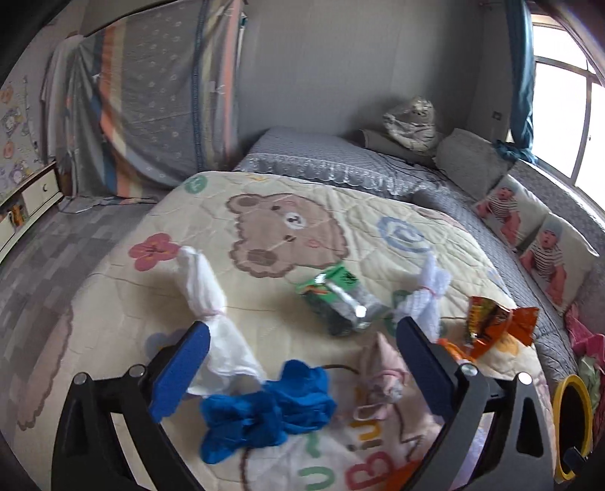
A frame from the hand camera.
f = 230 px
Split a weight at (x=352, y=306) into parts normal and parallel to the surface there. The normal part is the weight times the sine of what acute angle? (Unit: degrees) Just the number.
78
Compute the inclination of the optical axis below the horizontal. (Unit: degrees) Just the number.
38
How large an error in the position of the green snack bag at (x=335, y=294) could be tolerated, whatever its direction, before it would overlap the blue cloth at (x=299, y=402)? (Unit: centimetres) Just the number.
5.4
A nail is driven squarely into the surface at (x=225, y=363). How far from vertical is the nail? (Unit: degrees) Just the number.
30
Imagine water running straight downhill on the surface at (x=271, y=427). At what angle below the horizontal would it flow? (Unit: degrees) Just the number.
29
